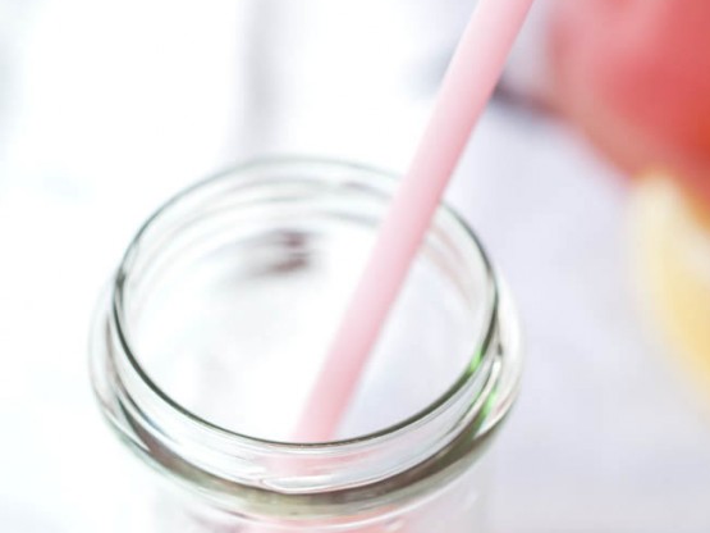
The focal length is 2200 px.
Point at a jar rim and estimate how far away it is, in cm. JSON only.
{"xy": [276, 455], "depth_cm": 33.0}
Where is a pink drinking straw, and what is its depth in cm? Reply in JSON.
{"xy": [456, 110], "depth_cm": 32.4}
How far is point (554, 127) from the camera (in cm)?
48.8
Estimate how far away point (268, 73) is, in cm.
48.8
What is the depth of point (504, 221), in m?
0.47
